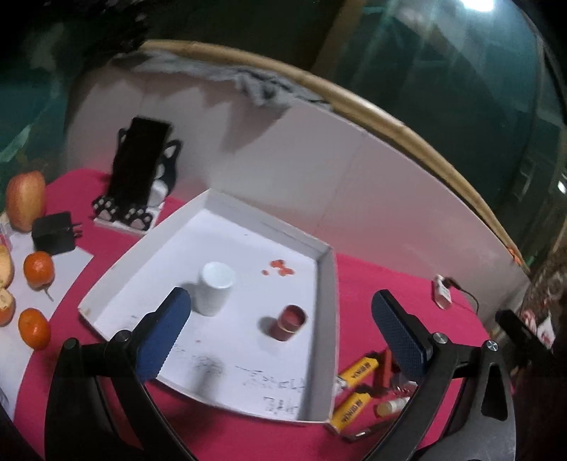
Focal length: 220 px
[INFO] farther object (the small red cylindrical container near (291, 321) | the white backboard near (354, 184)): the white backboard
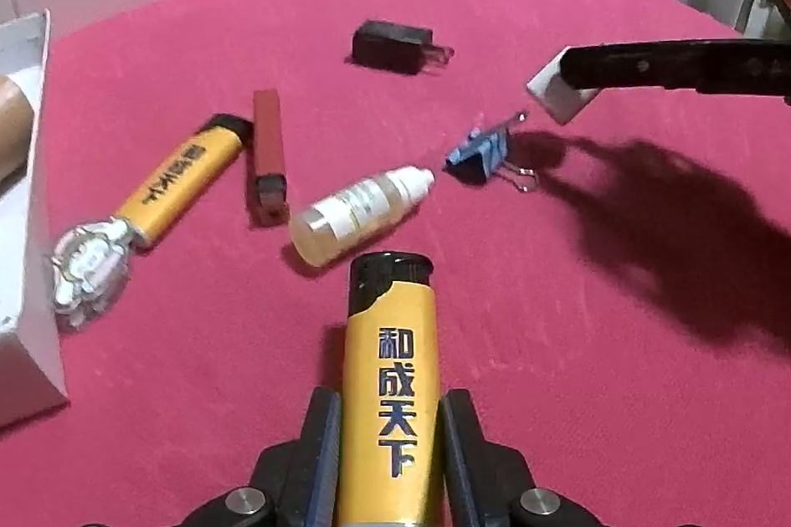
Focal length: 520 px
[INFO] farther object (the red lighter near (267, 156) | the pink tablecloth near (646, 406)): the red lighter
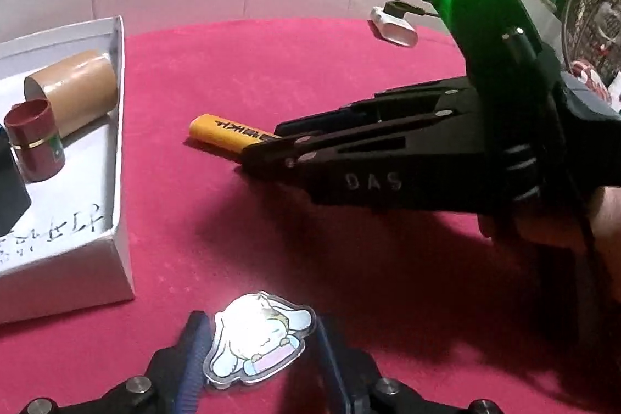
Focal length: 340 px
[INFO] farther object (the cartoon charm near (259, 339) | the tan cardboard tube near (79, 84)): the tan cardboard tube
